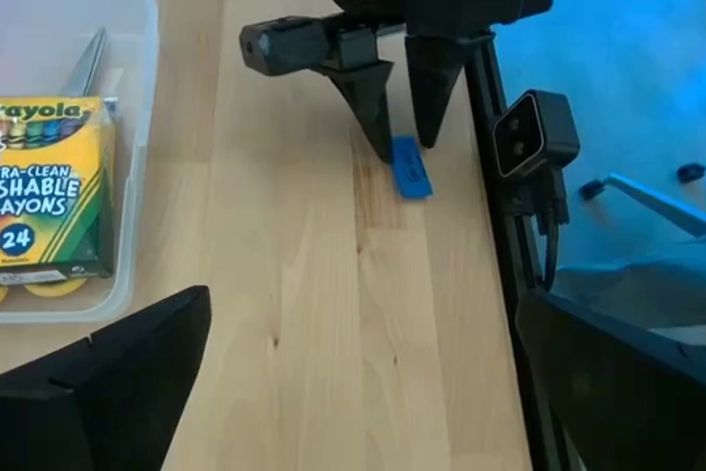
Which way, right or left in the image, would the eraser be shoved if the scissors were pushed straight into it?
right
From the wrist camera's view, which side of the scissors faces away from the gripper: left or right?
left
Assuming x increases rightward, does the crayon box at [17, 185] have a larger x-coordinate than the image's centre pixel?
no
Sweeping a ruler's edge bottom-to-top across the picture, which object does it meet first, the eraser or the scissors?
the eraser
